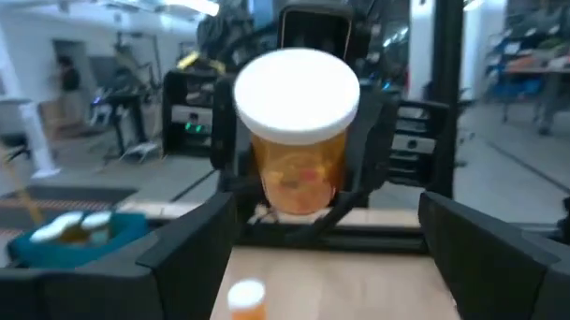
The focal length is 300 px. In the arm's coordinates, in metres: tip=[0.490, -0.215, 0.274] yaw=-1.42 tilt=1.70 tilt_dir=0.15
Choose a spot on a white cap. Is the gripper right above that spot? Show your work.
White cap: pixel (296, 89)
Where the gripper would land: (329, 207)
Gap right in the picture: about -0.011 m
Gap up in the picture: about 0.011 m
Picture right, in the arm's axes = (cos(yaw), sin(yaw)) = (cos(-1.42), sin(-1.42)) = (0.150, -0.989)
Picture up, in the arm's axes = (-sin(yaw), cos(yaw)) = (0.989, 0.150)
Move = gap right * picture right + gap up * picture up = -0.011 * (0.150, -0.989) + 0.011 * (0.989, 0.150) = (0.009, 0.013) m
New position = tip + move = (0.490, -0.215) + (0.009, 0.013) = (0.499, -0.202) m
Length of the move = sqrt(0.009^2 + 0.013^2) = 0.016 m
Lined up (within 0.02 m)? 0.016 < 0.02, so yes
